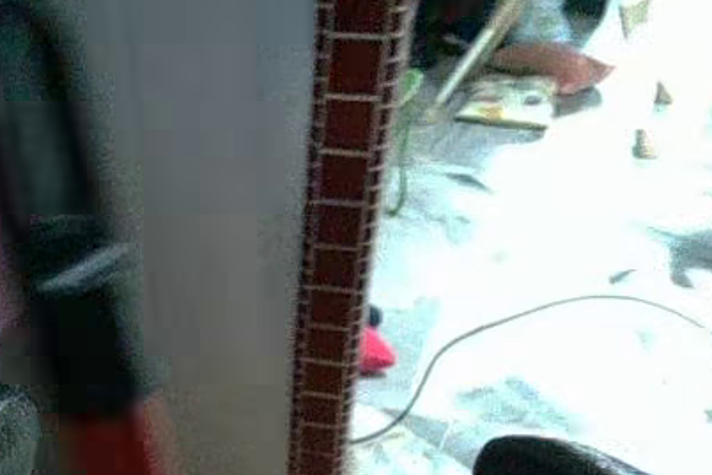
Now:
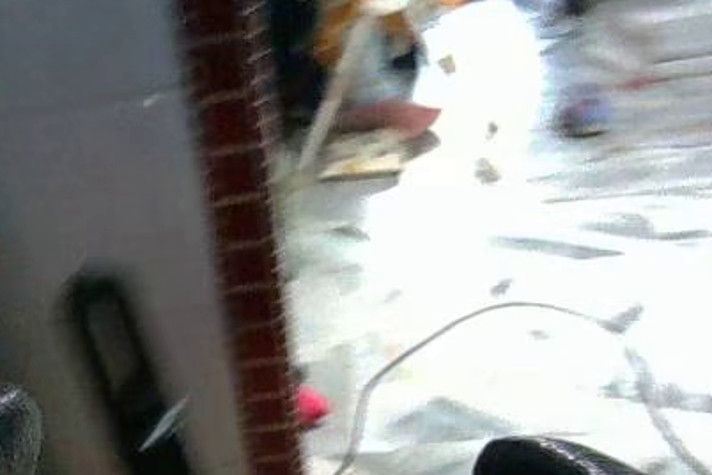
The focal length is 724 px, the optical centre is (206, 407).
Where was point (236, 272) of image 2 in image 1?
[329, 181]
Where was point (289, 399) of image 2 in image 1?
[353, 336]
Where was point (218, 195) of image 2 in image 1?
[331, 89]
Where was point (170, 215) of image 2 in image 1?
[272, 101]
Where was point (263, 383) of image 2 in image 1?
[328, 313]
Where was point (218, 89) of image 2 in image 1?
out of view
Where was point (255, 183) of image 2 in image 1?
[376, 83]
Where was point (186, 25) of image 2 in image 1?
out of view
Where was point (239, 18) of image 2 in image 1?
out of view
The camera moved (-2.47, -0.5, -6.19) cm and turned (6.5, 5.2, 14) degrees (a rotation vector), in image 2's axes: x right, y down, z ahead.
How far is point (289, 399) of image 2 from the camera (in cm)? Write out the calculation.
Match in image 1: (353, 336)
Lens distortion: small
Corrected for the turn = (353, 336) rotated by (-6.5, -5.2, -14) degrees = (274, 393)
Disparity in x = 274 - 289 = -15 px
Pixels from centre = 274 - 206 = 68 px
Depth = (focal length * move right - pixels from centre * move ahead) / disparity = (724 * (-2.47) - 68 * (-6.19)) / (-15) = (-1788.28 - (-420.92)) / (-15) = -1367.36 / (-15) = 91.2 cm
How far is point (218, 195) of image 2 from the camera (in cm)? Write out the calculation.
Match in image 1: (331, 89)
Lens distortion: small
Corrected for the turn = (331, 89) rotated by (-6.5, -5.2, -14) degrees = (194, 172)
Disparity in x = 194 - 218 = -24 px
Pixels from centre = 194 - 206 = -12 px
Depth = (focal length * move right - pixels from centre * move ahead) / disparity = (724 * (-2.47) - (-12) * (-6.19)) / (-24) = (-1788.28 - 74.28) / (-24) = -1862.56 / (-24) = 77.6 cm
